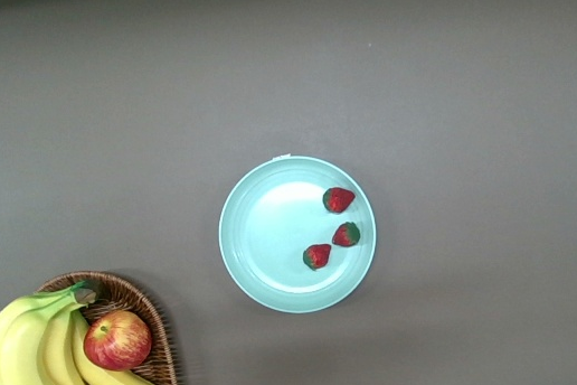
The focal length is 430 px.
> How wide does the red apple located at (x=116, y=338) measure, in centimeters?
Somewhere near 7.7 cm.
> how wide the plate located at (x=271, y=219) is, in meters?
That'd be about 0.199 m.
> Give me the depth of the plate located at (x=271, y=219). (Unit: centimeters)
Approximately 56.4 cm.
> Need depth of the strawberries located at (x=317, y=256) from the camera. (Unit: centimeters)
The depth is 54.5 cm.
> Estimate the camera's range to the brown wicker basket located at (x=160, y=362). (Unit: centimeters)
Roughly 57.4 cm from the viewpoint.
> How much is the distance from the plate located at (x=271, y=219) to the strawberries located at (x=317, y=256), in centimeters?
7.8 cm
